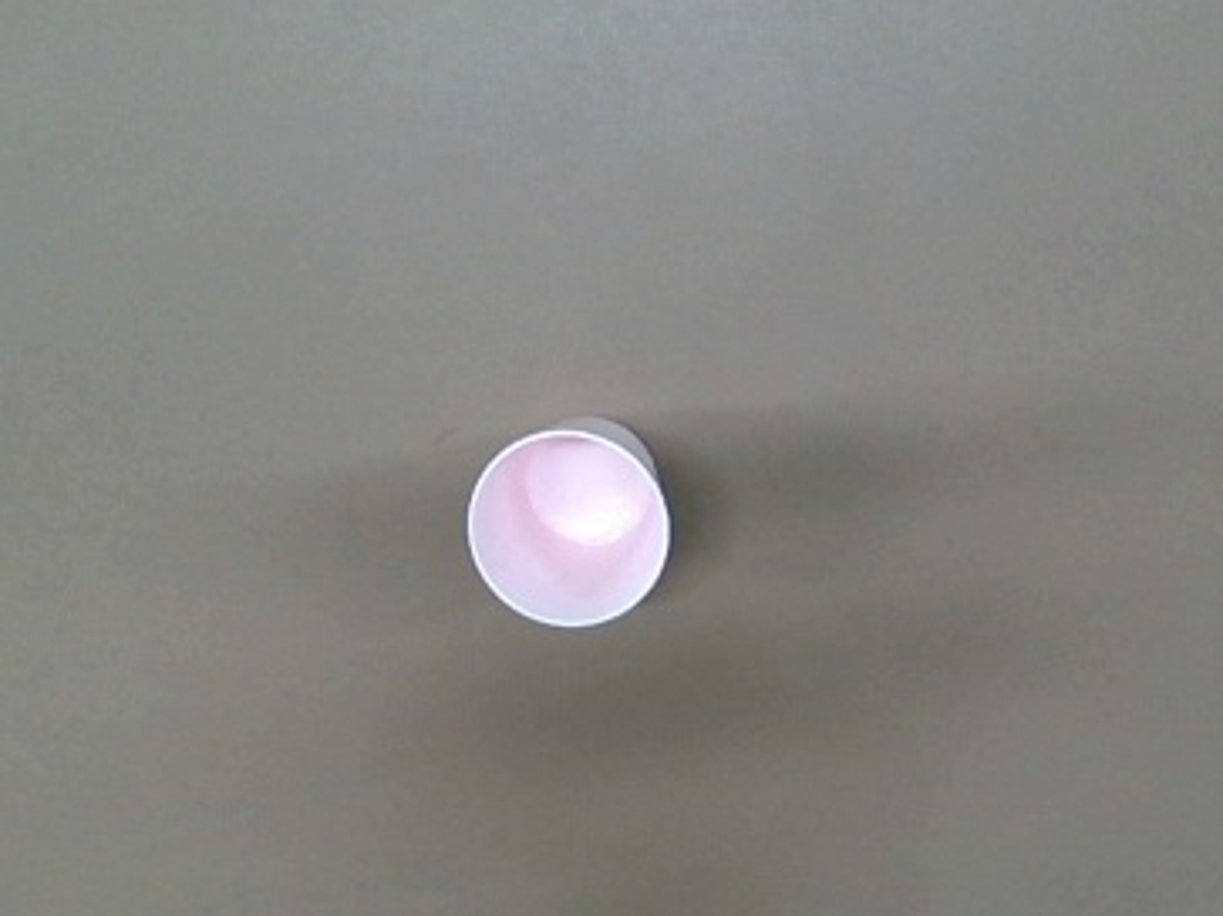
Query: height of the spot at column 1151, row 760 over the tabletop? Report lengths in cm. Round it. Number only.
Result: 0
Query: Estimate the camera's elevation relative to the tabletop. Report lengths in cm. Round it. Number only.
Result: 55
